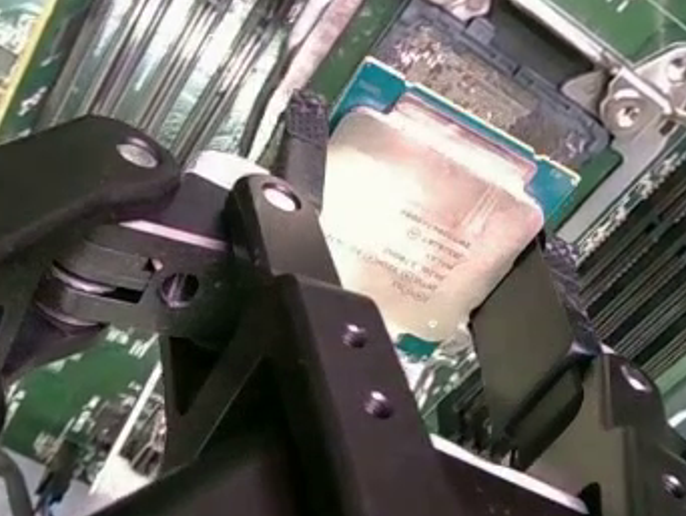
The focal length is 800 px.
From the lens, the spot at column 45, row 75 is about 15cm away.
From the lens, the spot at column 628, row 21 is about 16cm away.
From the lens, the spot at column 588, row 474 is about 10cm away.
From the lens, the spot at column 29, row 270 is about 9cm away.
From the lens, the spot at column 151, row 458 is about 22cm away.
